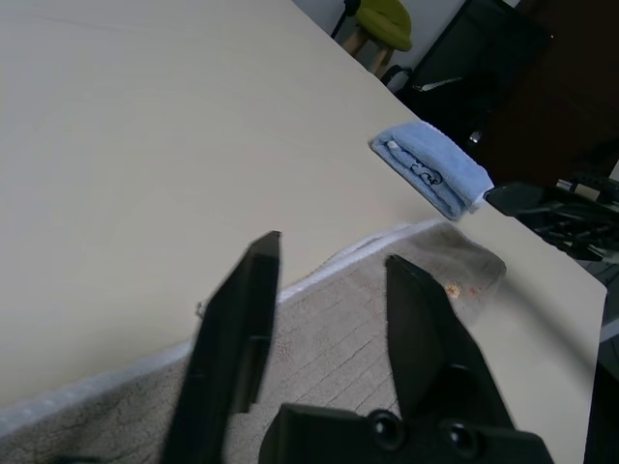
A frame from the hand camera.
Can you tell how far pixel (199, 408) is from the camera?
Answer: Approx. 6 cm.
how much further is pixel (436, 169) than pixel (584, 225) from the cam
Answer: Approx. 13 cm.
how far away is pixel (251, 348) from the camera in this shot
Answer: Approx. 8 cm.
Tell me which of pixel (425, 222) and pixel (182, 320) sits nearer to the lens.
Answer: Pixel (182, 320).
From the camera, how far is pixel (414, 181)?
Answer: Approx. 44 cm.
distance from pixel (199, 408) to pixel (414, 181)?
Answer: Approx. 41 cm.
